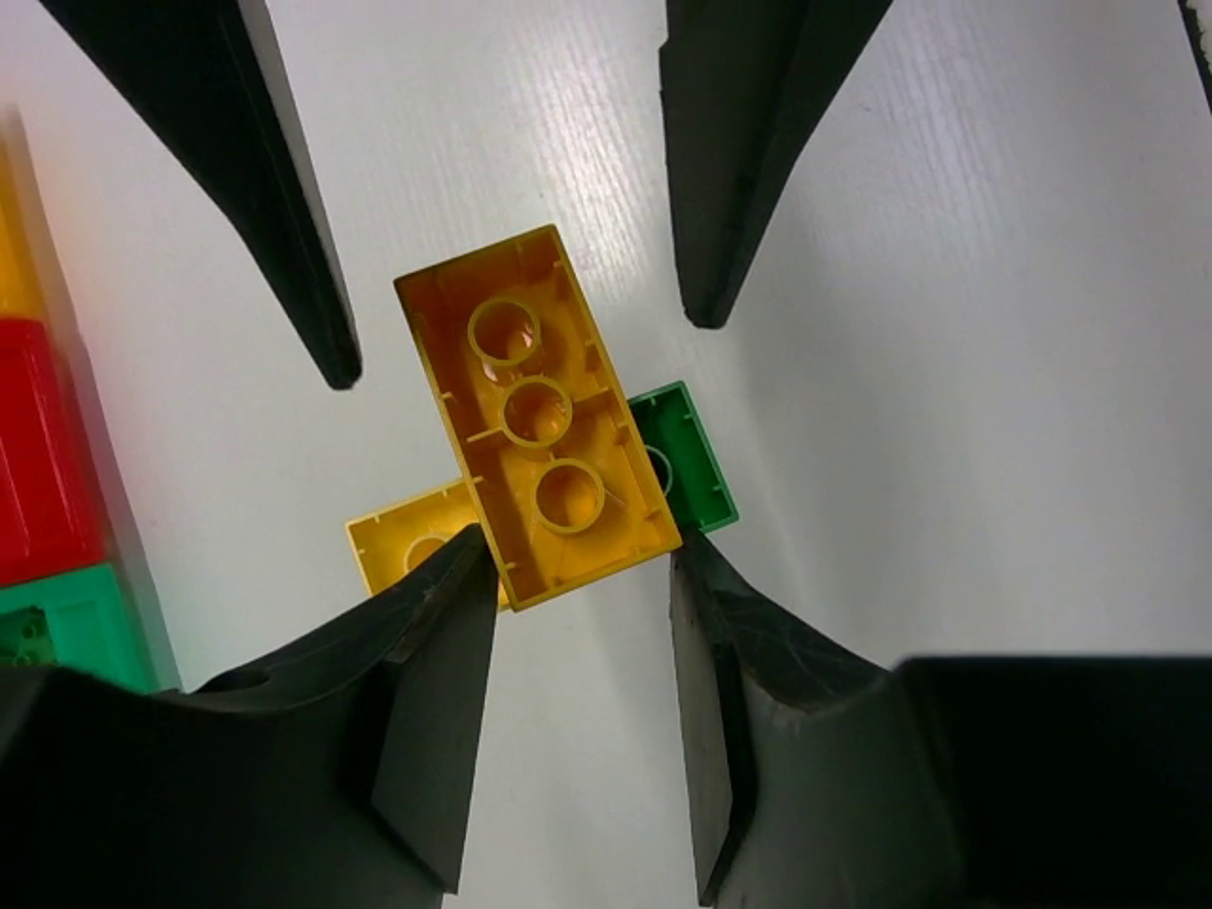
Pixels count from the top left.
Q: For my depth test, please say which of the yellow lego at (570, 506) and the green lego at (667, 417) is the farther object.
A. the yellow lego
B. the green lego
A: B
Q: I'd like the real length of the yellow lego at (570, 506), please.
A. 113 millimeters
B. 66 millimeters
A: B
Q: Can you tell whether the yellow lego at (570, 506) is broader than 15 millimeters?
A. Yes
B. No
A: A
